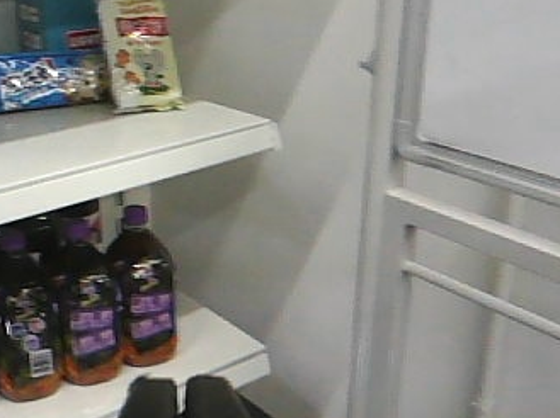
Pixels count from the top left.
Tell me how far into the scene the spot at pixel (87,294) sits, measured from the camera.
roughly 97.4 cm
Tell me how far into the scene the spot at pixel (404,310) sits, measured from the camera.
roughly 76.8 cm
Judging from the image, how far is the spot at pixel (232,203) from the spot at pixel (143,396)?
roughly 133.3 cm
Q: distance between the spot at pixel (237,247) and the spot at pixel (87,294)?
roughly 50.9 cm
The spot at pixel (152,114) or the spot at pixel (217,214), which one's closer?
the spot at pixel (152,114)
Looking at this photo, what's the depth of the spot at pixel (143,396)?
roughly 10.8 cm
